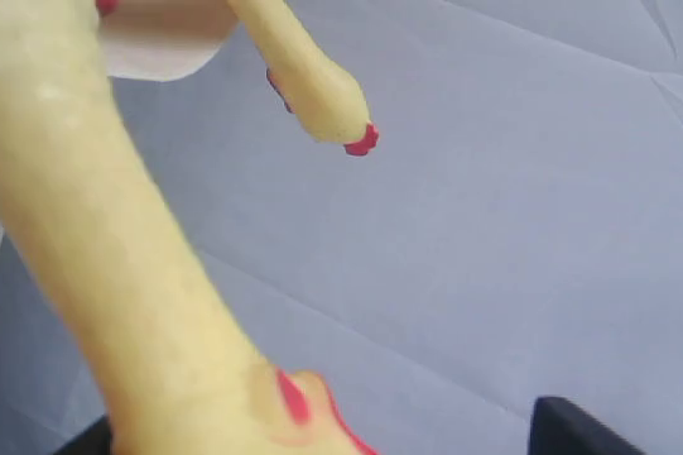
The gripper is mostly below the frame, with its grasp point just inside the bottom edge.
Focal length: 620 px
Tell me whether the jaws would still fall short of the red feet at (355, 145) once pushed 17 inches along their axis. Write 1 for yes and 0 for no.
0

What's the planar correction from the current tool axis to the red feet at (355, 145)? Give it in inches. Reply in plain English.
Relative to where the gripper currently aims, the red feet at (355, 145) lies 0.4 inches to the right and 0.7 inches up.

